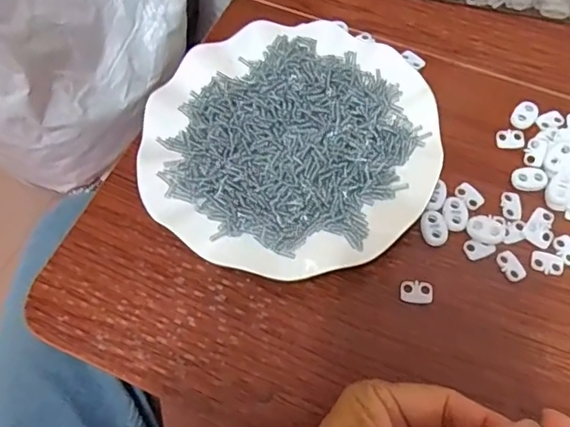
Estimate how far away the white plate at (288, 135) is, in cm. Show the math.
Edges: (137, 153), (444, 153)
Actual span: about 20.0 cm
Span in pixels = 444 - 137 = 307 px
Focal length: about 540 px
Depth = focal length * actual span / span in pixels = 540 * 20.0 / 307 = 35.2 cm
